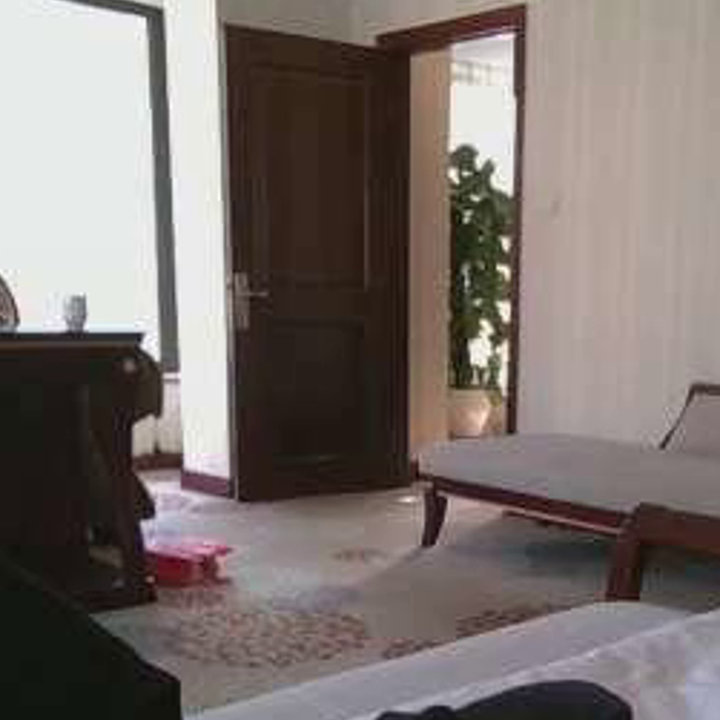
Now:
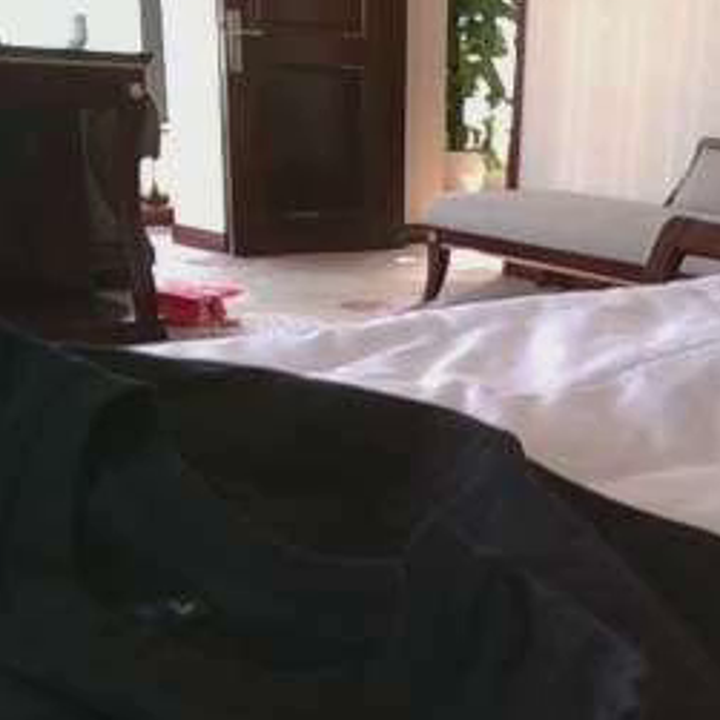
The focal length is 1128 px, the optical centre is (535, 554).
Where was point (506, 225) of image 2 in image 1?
[499, 475]
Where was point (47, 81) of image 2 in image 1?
[43, 362]
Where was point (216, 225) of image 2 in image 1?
[222, 472]
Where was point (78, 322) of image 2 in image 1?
[65, 590]
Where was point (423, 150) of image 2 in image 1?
[426, 394]
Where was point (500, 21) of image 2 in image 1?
[502, 268]
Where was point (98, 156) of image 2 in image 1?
[96, 422]
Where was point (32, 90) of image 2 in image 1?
[29, 370]
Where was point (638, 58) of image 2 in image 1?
[628, 308]
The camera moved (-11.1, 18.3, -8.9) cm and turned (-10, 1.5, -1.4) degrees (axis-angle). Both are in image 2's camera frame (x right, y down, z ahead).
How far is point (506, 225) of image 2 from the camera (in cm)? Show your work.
Same point in image 1: (499, 475)
Lens distortion: small
Without the rotation = (499, 475) rotated by (10, -1.5, 1.4) degrees = (472, 271)
Parallax in y = 271 - 225 = 46 px
Pixels from centre = 271 - 554 = -283 px
Depth = (focal length * move down - pixels from centre * move ahead) / parallax = (1128 * 18.3 - (-283) * (-8.9)) / 46 = (20642.4 - 2518.7) / 46 = 18123.7 / 46 = 394.0 cm
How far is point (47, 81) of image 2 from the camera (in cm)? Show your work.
Same point in image 1: (43, 362)
Lens distortion: small
Without the rotation = (43, 362) rotated by (10, -1.5, 1.4) degrees = (-10, 134)
Parallax in x = -10 - 47 = -57 px
Pixels from centre = -10 - 535 = -545 px
Depth = (focal length * move right - pixels from centre * move ahead) / parallax = (1128 * (-11.1) - (-545) * (-8.9)) / (-57) = (-12520.8 - 4850.5) / (-57) = -17371.3 / (-57) = 304.8 cm
